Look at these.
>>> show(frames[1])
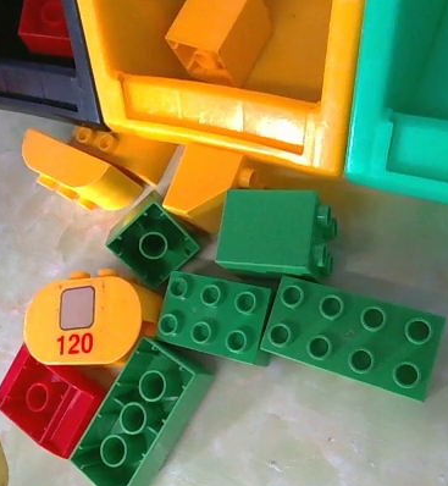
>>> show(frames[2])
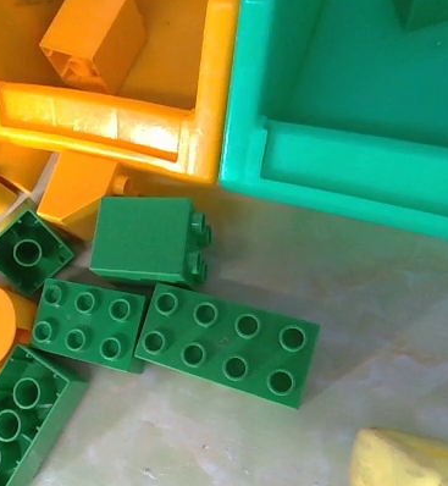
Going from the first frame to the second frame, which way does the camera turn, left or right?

right

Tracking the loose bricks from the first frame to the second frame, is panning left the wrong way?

no

